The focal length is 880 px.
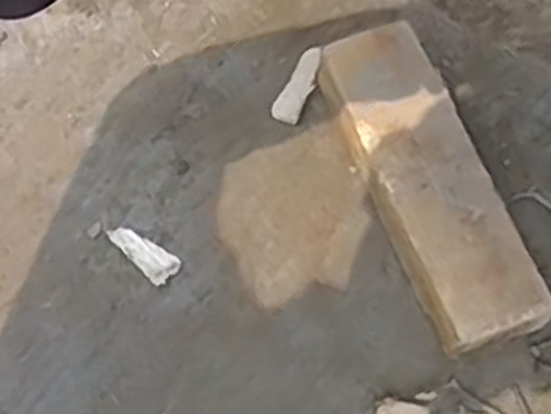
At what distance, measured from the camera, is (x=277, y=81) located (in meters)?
0.610

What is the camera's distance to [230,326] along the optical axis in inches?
21.47

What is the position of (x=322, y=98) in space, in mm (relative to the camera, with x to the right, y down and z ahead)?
(32, -74, 606)

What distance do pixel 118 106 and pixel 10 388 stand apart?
0.668 ft

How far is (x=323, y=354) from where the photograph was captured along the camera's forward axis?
537mm

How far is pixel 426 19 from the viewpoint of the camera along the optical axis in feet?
2.025

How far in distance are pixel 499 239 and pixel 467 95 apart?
0.424 feet

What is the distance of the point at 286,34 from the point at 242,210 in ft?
0.449

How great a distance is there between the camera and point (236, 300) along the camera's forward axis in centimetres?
55.2

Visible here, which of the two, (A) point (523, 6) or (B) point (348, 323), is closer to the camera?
(A) point (523, 6)

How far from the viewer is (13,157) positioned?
0.587m

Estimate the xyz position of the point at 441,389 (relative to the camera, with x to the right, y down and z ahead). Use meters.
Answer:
(0.099, 0.109, 0.527)

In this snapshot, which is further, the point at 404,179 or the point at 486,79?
the point at 486,79

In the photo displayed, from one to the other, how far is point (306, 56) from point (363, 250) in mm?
146

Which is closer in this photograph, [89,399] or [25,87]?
[89,399]

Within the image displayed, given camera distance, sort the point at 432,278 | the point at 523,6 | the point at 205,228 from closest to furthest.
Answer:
the point at 523,6 → the point at 432,278 → the point at 205,228

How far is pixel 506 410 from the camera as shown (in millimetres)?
525

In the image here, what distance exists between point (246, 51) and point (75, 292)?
0.207 meters

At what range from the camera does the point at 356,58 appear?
56.5cm

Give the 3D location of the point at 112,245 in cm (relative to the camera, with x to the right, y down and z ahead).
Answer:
(-10.5, 2.5, 56.2)

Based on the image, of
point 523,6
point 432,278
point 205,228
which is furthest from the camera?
point 205,228

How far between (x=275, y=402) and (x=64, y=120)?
241 millimetres

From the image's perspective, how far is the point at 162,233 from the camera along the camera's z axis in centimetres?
56.8
